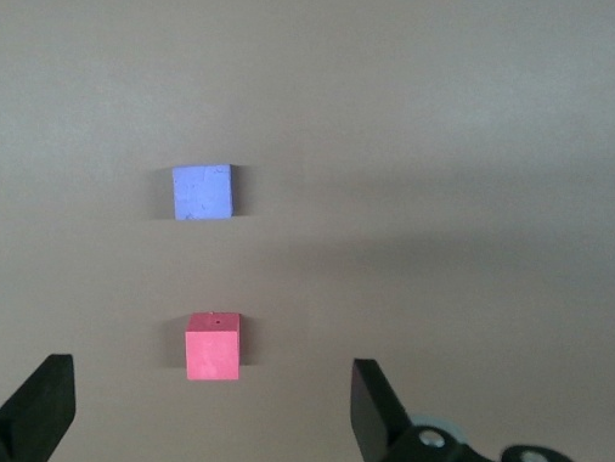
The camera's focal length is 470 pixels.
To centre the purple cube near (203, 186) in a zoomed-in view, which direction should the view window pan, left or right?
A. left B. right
A. left
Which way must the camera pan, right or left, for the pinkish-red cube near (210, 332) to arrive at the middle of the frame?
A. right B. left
B. left
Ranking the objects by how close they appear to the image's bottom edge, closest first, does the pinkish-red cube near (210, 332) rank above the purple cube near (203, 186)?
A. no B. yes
B. yes
